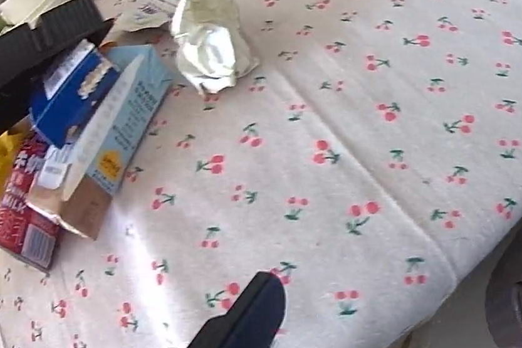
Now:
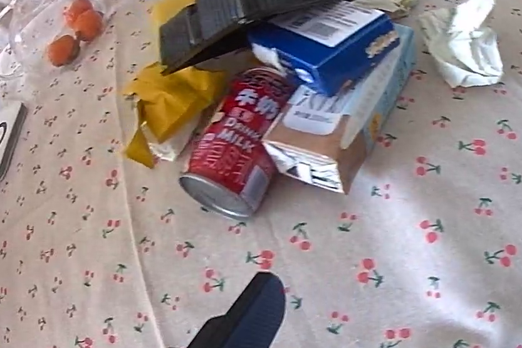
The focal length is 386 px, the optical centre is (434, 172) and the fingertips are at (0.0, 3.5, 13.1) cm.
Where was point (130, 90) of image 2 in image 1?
out of view
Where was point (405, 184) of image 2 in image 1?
[142, 221]
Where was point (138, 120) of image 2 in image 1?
out of view
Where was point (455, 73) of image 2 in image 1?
[193, 82]
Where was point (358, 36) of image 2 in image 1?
[69, 80]
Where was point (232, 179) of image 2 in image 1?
[12, 241]
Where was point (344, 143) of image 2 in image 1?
[66, 195]
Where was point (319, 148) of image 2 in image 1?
[50, 204]
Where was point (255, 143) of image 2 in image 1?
[24, 204]
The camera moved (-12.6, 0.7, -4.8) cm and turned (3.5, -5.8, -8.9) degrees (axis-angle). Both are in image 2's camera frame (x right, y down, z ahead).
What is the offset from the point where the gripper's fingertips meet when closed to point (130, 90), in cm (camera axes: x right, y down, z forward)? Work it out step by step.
Match in image 1: out of view, so can't triangulate
Depth: about 21.8 cm
Right of the camera: about -22.9 cm
Down from the camera: about -6.1 cm
From the fingertips = (right, down, depth) - fingertips = (-22.9, -6.1, 21.8) - (0.0, 3.5, 13.1) = (-22.9, -9.6, 8.7) cm
Is that point where the fingertips would close? no
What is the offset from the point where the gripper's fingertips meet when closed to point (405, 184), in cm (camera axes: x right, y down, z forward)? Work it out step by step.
Match in image 1: (142, 221)
Lens distortion: too large to triangulate
Depth: about 22.3 cm
Right of the camera = (x - centre x) * depth / focal length = (405 - 434) * 22.3 / 386 = -1.7 cm
Down from the camera = (y - centre y) * depth / focal length = (184 - 172) * 22.3 / 386 = 0.7 cm
From the fingertips = (right, down, depth) - fingertips = (-1.7, 0.7, 22.3) - (0.0, 3.5, 13.1) = (-1.7, -2.8, 9.2) cm
Is that point where the fingertips would close? no
